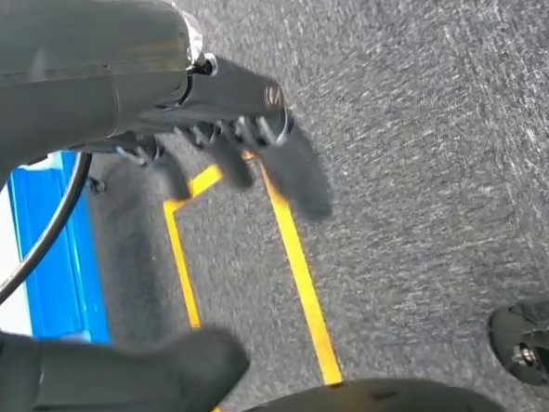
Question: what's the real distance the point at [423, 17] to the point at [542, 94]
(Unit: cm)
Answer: About 21.8 centimetres

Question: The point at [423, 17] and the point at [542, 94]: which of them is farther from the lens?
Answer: The point at [423, 17]

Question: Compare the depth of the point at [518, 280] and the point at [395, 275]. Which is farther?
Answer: The point at [395, 275]

